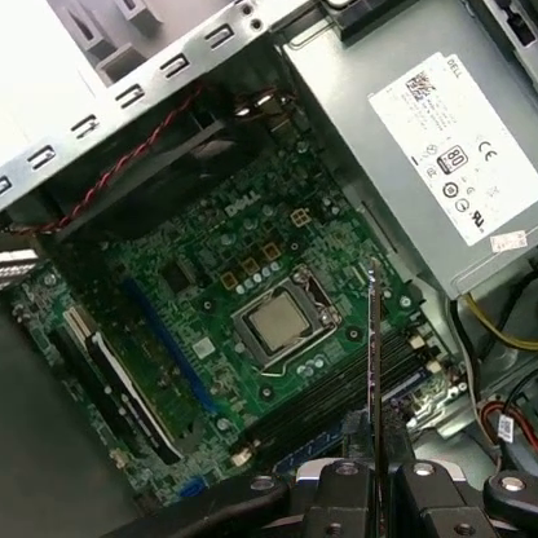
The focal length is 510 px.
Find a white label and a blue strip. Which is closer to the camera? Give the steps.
White label: pixel (435, 110), depth ≈ 22.2 cm
Blue strip: pixel (129, 285), depth ≈ 36.2 cm
Depths: 22.2 < 36.2
Closer to the camera: white label
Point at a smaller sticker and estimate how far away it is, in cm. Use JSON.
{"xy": [515, 239], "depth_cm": 22.2}
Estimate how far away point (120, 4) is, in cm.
34.9
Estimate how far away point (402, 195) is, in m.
0.223
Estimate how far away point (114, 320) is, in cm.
31.3
